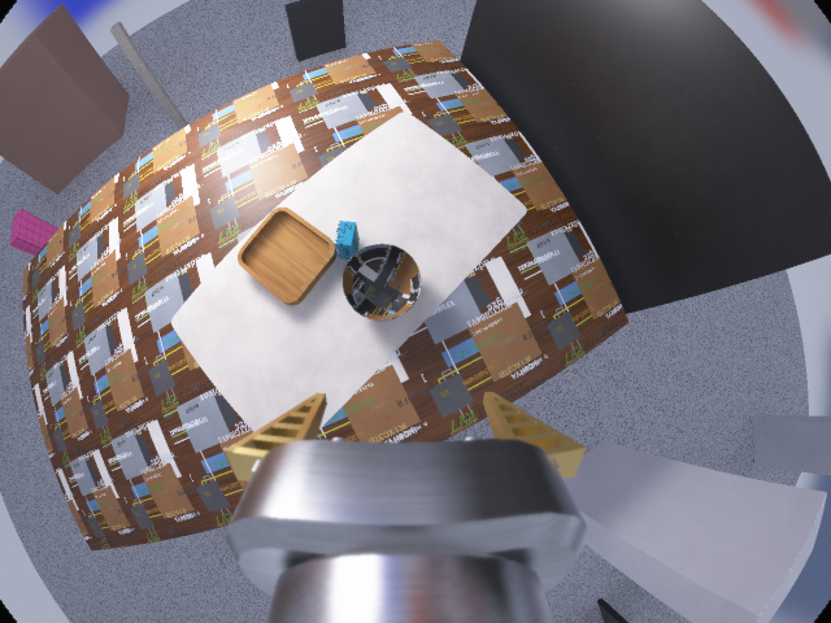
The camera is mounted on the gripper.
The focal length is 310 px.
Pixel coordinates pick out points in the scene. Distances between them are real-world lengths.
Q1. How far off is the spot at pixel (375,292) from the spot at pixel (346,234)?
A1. 10.1 cm

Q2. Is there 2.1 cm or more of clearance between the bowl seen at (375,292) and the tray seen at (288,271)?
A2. yes

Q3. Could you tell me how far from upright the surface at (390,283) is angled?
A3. 89 deg

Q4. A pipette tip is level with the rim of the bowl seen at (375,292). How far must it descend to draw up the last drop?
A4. 4.7 cm

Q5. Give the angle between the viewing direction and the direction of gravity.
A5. 11 deg

